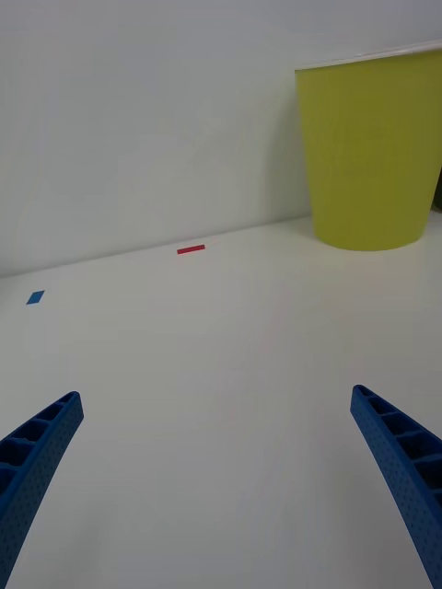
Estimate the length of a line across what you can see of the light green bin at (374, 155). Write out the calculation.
Actual size ≈ 22.7 cm
Opposite edges: (367, 59), (390, 248)
Apparent size = √((390 - 367)² + (248 - 59)²) = 190 px
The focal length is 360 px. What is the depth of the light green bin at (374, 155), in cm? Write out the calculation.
Distance from the camera = focal length × actual size / apparent size = 360 × 22.7 / 190 = 43.0 cm
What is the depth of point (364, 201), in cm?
45.4
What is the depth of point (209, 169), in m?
0.57
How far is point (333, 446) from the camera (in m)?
0.26
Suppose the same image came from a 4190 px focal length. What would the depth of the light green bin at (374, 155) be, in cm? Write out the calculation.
Distance from the camera = focal length × actual size / apparent size = 4190 × 22.7 / 190 = 500.6 cm
